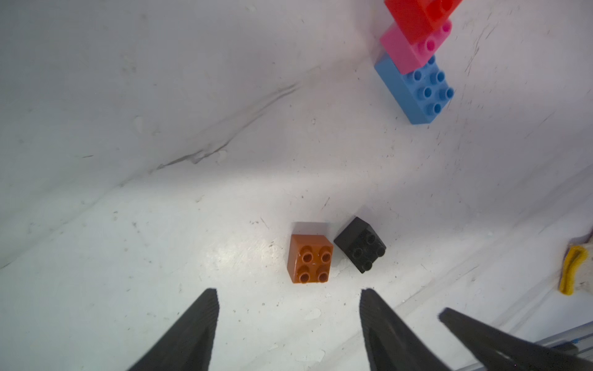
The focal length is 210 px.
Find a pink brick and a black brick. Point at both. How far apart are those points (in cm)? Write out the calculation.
Pink brick: pixel (407, 48), depth ≈ 13.9 cm
Black brick: pixel (361, 245), depth ≈ 17.9 cm
Gap across the image ≈ 13.6 cm
Depth gap = 17.9 - 13.9 = 4.0 cm
Distance = √(gap across the image² + depth gap²) = √(13.6² + 4.0²) = 14.2 cm
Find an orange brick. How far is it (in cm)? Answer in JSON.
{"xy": [309, 258], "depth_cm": 16.8}
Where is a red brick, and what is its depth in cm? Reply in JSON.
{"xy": [417, 15], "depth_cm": 12.0}
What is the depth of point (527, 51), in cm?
21.5
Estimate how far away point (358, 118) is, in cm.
17.8
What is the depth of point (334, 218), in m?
0.19
